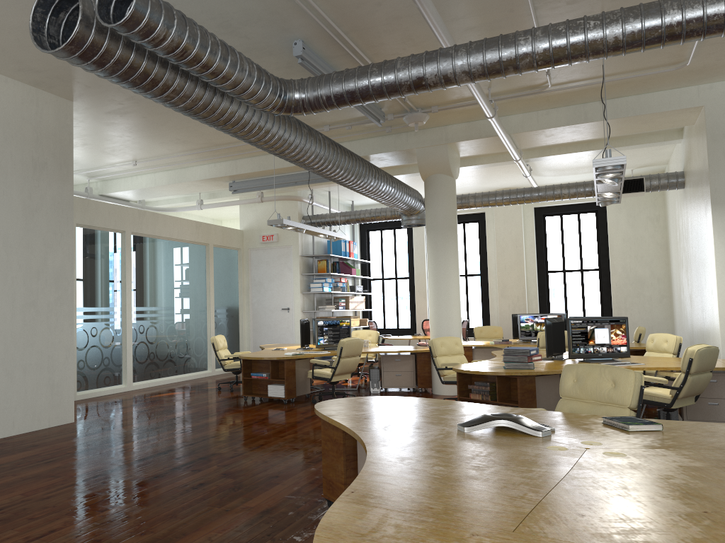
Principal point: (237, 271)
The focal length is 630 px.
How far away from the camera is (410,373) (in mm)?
10882

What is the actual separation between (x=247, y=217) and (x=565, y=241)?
13.1 m

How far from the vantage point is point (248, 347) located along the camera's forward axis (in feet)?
51.4

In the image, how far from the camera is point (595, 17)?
189 inches

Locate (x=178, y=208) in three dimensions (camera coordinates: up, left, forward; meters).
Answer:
(1.61, 1.48, 15.93)

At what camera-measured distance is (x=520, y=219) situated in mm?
15838

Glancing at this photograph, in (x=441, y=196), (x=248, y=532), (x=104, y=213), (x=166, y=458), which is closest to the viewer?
(x=248, y=532)

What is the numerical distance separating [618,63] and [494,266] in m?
9.08

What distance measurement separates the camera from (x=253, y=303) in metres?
15.7

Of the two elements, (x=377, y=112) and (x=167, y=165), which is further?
(x=167, y=165)

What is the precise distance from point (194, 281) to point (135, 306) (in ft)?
6.97

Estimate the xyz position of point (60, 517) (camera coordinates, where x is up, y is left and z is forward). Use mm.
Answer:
(-1776, 1274, 4531)

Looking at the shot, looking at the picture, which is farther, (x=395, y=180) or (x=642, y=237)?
(x=642, y=237)

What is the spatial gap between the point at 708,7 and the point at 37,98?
7073 mm

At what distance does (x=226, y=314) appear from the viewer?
15.2m

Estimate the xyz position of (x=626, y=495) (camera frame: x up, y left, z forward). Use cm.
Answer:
(-84, -146, 235)

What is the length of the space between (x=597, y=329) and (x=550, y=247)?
1608 centimetres

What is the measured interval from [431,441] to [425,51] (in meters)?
3.58

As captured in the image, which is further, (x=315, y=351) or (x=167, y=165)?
(x=167, y=165)

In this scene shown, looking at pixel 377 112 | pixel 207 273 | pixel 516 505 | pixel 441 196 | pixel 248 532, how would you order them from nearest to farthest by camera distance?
pixel 516 505, pixel 248 532, pixel 377 112, pixel 441 196, pixel 207 273

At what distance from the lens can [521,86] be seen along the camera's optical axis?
8543mm

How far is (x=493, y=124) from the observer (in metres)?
8.81

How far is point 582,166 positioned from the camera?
44.5 feet
